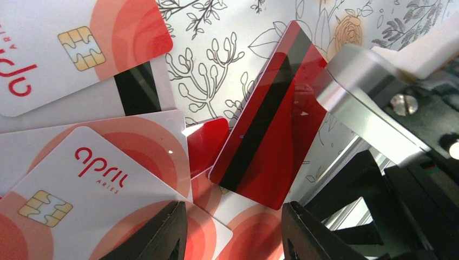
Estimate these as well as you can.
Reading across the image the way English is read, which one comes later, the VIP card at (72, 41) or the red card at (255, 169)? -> the red card
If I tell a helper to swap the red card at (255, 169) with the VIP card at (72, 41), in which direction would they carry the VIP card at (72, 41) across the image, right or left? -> right
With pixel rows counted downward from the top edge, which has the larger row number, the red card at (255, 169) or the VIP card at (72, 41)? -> the red card
